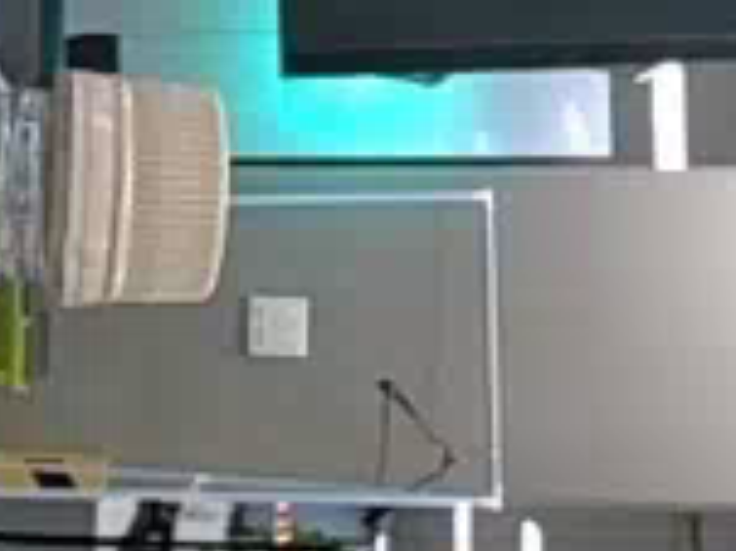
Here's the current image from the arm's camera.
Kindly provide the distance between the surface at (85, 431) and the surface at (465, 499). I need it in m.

0.801 m

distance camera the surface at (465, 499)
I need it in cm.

210.5 cm

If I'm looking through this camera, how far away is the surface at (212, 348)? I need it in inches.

90.0 in

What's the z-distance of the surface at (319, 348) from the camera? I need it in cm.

230.6 cm

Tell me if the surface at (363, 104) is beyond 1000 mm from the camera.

Yes

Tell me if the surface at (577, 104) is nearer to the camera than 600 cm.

Yes

